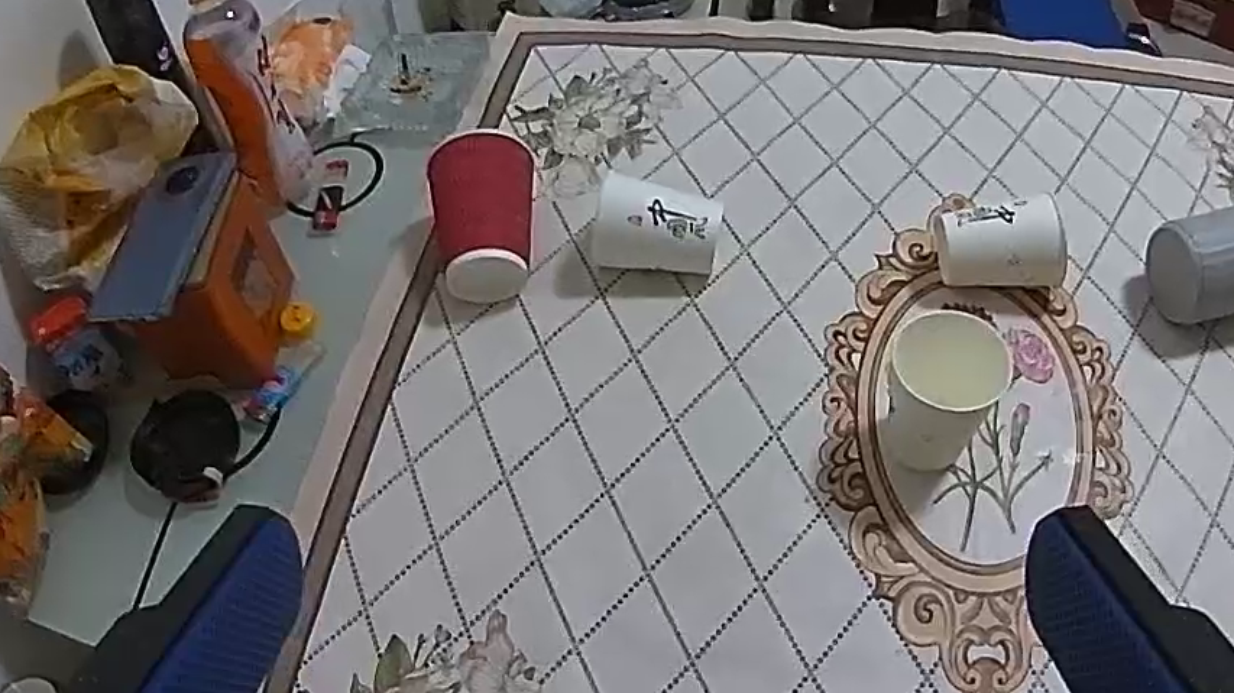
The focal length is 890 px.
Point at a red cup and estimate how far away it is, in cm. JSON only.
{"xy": [482, 216], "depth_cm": 63.9}
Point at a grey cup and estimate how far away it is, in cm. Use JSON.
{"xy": [1220, 259], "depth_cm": 54.9}
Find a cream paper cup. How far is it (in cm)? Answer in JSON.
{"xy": [945, 408], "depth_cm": 47.8}
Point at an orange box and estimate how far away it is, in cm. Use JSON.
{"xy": [204, 284], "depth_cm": 54.0}
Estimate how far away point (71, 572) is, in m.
0.513
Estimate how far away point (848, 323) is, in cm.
62.9
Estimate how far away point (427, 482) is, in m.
0.560
